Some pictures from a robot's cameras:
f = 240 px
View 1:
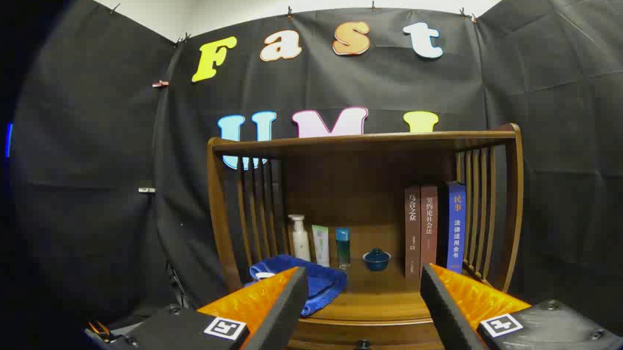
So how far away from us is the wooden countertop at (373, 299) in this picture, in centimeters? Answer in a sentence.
Measured from the camera, the wooden countertop at (373, 299) is 44.3 cm away.
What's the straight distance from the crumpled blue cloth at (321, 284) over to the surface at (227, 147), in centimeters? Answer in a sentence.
The 3D distance between the crumpled blue cloth at (321, 284) and the surface at (227, 147) comes to 35.9 cm.
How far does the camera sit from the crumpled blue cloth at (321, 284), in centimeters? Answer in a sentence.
The crumpled blue cloth at (321, 284) is at a depth of 45.3 cm.
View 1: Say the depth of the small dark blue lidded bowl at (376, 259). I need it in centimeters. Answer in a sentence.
The small dark blue lidded bowl at (376, 259) is at a depth of 57.7 cm.
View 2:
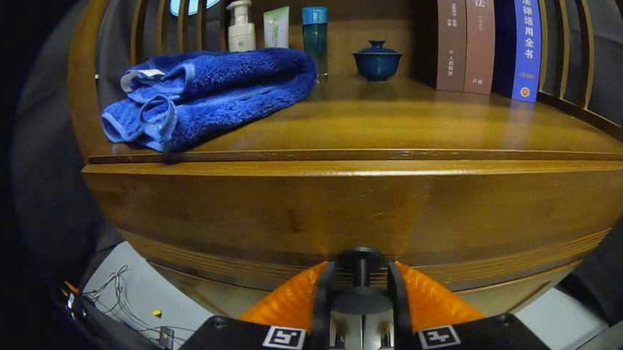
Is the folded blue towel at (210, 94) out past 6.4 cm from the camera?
Yes
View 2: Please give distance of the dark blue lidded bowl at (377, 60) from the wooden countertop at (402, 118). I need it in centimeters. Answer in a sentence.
A straight line from the dark blue lidded bowl at (377, 60) to the wooden countertop at (402, 118) would be 18.2 cm long.
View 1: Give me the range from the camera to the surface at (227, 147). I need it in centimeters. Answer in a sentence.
The distance between the lens and the surface at (227, 147) is 43.0 cm.
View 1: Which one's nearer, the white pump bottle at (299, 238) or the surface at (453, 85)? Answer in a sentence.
From the camera's viewpoint, the closer of the white pump bottle at (299, 238) and the surface at (453, 85) is the white pump bottle at (299, 238).
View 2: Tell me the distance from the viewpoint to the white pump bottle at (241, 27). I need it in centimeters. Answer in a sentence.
The distance from the camera to the white pump bottle at (241, 27) is 29.6 cm.
